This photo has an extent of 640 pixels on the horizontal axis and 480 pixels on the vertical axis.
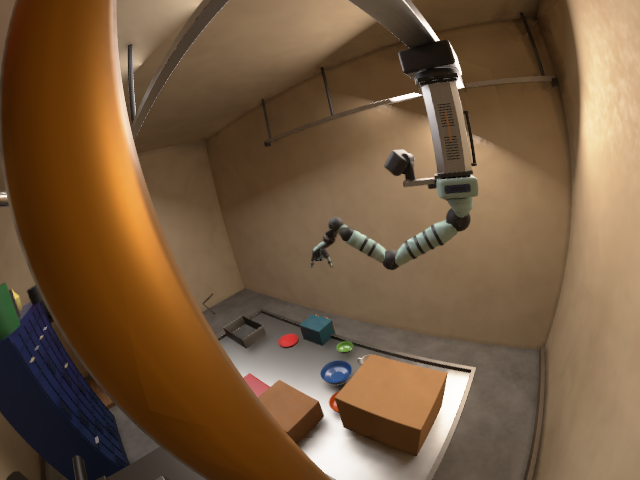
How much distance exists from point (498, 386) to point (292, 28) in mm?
3264

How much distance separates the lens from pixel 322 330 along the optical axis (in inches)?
62.68

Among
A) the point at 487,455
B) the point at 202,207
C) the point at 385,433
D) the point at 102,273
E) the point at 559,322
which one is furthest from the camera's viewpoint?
the point at 202,207

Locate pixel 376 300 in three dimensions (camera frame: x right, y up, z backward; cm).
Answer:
(66.5, -71.2, -285.8)

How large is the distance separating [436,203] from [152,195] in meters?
4.027

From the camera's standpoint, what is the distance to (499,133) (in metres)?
1.488

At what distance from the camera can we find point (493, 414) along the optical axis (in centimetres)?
133.0

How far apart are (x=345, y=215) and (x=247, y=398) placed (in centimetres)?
269.0

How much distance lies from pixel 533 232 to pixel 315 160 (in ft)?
7.556

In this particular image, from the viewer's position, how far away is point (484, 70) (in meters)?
1.351

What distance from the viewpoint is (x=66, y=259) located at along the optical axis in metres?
0.037

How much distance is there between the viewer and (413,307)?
8.395ft

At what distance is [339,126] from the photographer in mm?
2377

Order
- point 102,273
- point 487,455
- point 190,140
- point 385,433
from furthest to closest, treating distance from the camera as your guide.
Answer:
point 190,140 → point 487,455 → point 385,433 → point 102,273

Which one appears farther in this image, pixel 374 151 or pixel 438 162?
pixel 374 151

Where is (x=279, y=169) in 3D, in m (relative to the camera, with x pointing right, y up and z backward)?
(-0.520, 0.905, -3.122)

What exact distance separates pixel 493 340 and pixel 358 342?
1671 millimetres

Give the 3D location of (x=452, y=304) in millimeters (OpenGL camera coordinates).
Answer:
(1336, -650, -2243)

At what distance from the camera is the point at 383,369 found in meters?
0.979

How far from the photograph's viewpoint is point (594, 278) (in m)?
0.806

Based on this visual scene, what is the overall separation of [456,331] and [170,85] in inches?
142.25

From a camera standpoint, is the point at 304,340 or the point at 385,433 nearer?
the point at 385,433

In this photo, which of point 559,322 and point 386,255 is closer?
point 386,255
